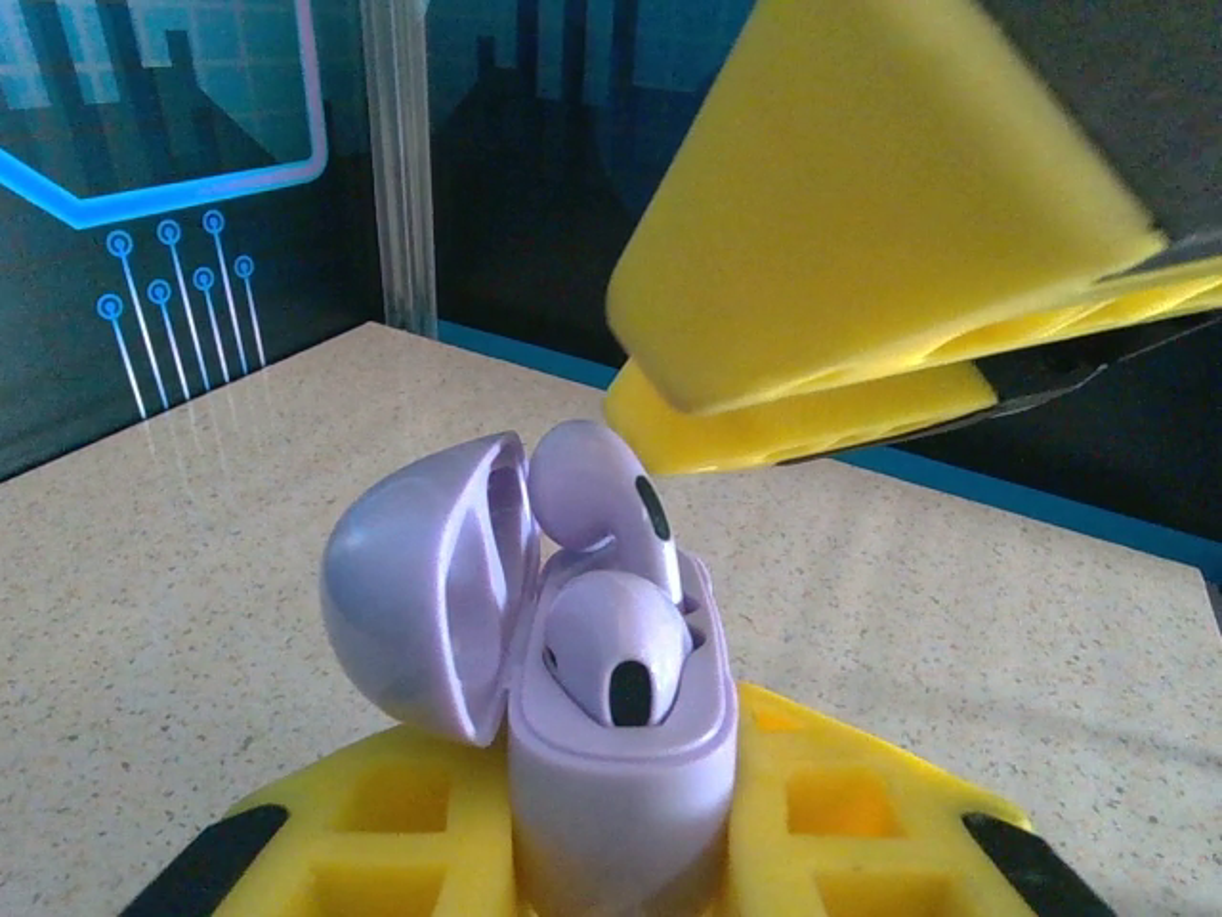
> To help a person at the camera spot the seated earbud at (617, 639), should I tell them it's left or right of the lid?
right
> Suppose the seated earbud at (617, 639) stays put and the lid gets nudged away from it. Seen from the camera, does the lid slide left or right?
left
